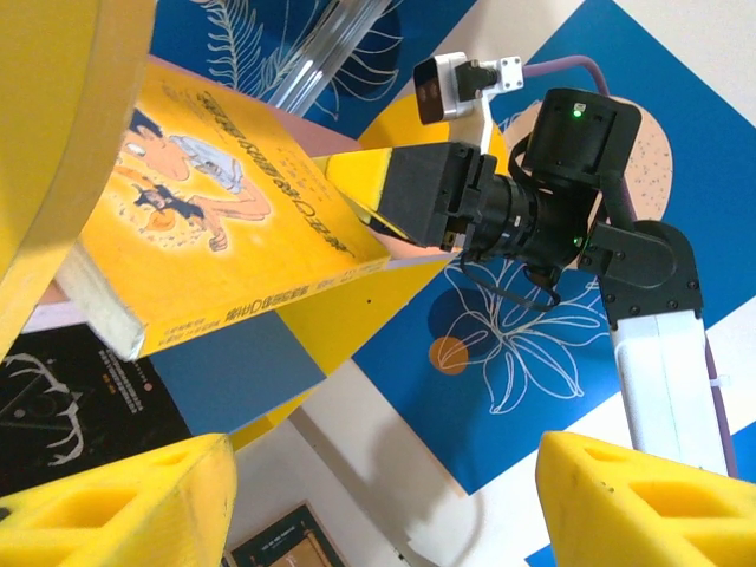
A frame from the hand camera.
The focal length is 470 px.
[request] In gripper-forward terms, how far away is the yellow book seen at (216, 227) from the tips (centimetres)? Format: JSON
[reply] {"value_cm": 11.0}
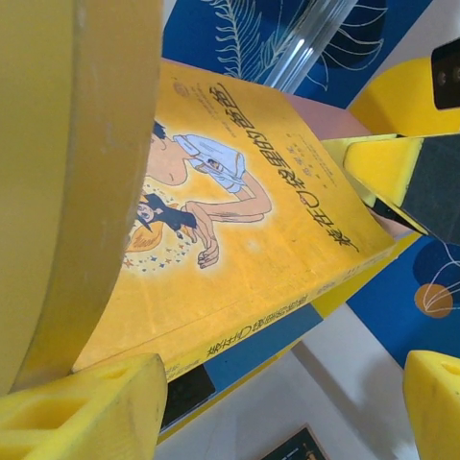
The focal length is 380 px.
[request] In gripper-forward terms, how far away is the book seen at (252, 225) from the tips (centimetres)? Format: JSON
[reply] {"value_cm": 8.1}
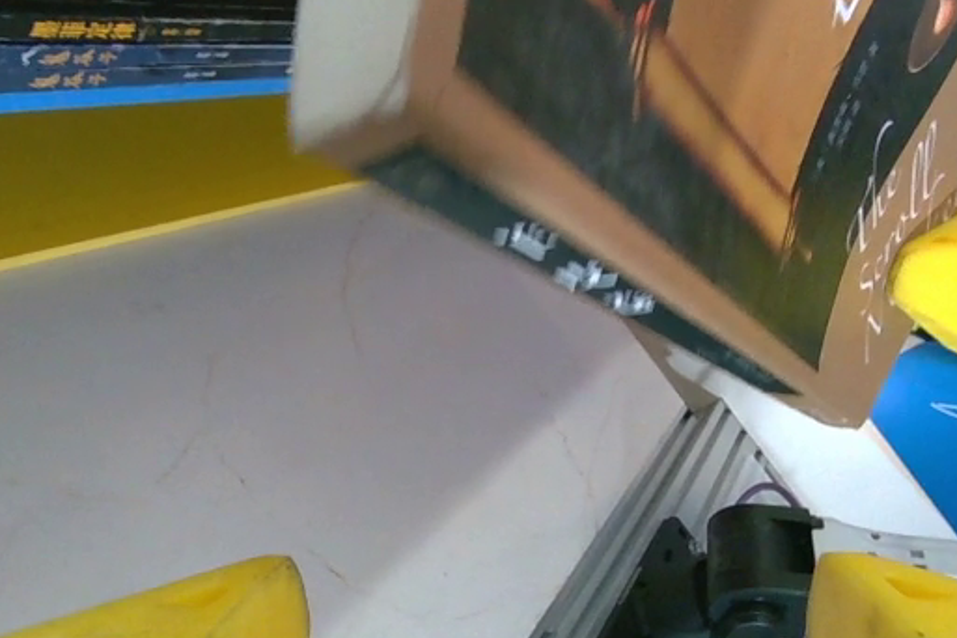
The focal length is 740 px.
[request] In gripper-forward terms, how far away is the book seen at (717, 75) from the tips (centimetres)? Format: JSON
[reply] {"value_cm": 3.9}
